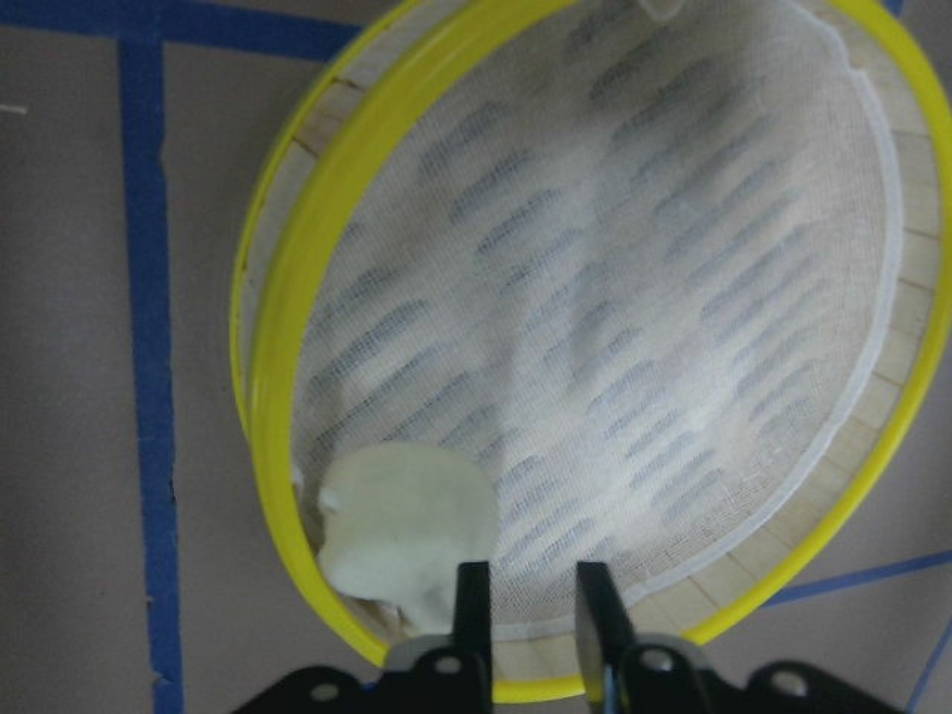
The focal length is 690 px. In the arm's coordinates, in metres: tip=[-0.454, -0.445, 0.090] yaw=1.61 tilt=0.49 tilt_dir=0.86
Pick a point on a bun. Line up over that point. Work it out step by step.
Bun: at (403, 531)
Going straight down, the gripper lands at: (452, 478)
Gap right in the image ≈ -0.018 m
Gap up in the image ≈ -0.005 m
Image right, in the arm's axes = (cos(yaw), sin(yaw)) = (cos(1.61), sin(1.61)) = (-0.039, 0.999)
Image up, in the arm's axes = (-sin(yaw), cos(yaw)) = (-0.999, -0.039)
Move = gap right × image right + gap up × image up = -0.018 × (-0.039, 0.999) + (-0.005) × (-0.999, -0.039) = (0.006, -0.018) m
Goal = tip + move = (-0.454, -0.445) + (0.006, -0.018) = (-0.448, -0.463) m
Length of the move = √(0.006² + (-0.018)²) = 0.019 m
Lined up to begin with (within 0.02 m)? 0.019 < 0.02, so yes
